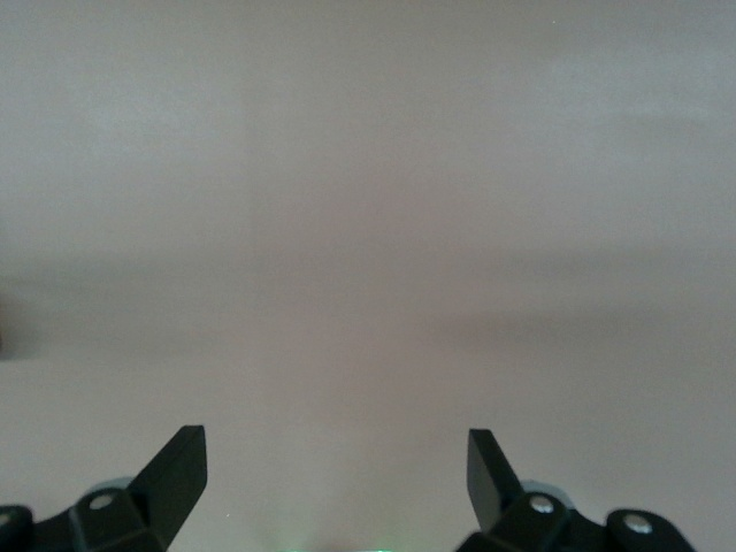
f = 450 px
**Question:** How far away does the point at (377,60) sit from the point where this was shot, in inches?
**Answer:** Around 19.9 in

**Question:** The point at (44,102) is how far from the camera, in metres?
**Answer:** Around 0.511 m

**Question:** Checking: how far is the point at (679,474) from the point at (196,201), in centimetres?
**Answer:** Around 77.3 cm

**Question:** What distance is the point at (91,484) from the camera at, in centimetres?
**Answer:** Around 63.9 cm

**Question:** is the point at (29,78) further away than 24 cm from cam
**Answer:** Yes

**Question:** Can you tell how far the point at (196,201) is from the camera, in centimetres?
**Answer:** Around 54.1 cm

